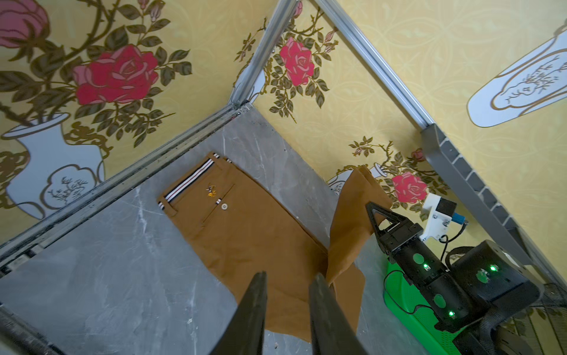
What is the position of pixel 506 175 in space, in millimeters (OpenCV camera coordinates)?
(602, 7, 535)

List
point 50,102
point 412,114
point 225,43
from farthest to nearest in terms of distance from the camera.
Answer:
point 412,114
point 225,43
point 50,102

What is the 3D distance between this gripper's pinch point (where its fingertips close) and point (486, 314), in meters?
0.269

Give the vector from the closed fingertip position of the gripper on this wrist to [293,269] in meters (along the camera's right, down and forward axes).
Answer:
(0.024, 0.202, 0.454)

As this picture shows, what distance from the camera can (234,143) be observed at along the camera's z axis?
0.653 meters

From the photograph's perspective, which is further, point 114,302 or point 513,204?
point 513,204

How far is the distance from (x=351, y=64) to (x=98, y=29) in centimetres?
54.3

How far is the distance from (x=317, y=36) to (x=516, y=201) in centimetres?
71.3

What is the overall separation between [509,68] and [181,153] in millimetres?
803

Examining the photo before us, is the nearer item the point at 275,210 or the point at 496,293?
the point at 496,293

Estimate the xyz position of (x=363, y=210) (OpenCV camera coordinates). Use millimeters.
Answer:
(143, 64, 358)

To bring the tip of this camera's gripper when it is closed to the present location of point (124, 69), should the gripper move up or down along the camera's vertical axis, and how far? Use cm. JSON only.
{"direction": "up", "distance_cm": 19.7}

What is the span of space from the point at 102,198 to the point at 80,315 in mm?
204

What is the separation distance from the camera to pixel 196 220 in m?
0.475

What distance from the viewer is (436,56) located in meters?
0.476

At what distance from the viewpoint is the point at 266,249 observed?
0.539 meters

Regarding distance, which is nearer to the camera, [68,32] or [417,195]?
[68,32]

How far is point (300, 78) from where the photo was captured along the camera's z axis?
0.651 meters

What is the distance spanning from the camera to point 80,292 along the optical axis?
1.108 feet

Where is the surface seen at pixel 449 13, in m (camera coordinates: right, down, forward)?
(0.359, -0.324, 0.429)

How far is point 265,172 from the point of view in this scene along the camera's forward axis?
671 millimetres

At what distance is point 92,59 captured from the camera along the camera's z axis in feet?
0.836

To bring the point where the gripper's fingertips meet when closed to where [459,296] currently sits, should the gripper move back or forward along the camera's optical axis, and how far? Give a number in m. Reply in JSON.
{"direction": "forward", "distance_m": 0.135}

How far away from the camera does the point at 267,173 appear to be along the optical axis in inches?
26.51

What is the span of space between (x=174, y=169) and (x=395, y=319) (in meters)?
0.871

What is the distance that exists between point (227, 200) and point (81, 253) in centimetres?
28.9

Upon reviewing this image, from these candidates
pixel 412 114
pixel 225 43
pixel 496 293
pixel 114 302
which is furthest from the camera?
pixel 412 114
